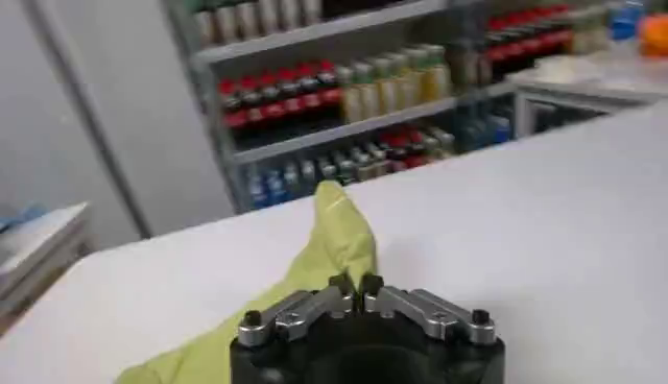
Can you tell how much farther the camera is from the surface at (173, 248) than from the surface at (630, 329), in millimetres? Around 292 mm
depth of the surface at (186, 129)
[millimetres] Around 1738 mm
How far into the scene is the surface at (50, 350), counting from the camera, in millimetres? Around 395 mm
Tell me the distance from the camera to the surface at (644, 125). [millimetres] Around 598 mm
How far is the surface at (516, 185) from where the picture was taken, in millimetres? Around 506 mm
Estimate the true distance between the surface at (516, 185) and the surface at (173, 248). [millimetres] Around 541 mm
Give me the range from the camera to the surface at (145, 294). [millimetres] Around 454 mm
